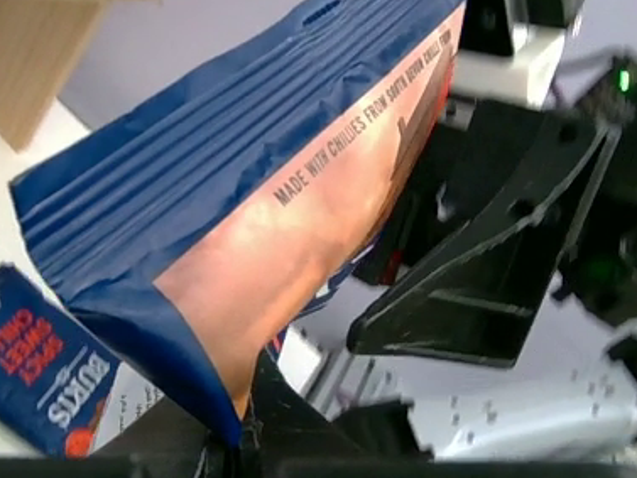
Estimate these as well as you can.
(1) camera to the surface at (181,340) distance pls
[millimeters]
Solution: 82 mm
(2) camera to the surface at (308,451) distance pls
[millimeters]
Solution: 80 mm
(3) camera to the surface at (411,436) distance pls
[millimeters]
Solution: 543 mm
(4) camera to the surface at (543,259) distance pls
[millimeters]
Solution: 262 mm
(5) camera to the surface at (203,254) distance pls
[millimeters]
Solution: 89 mm
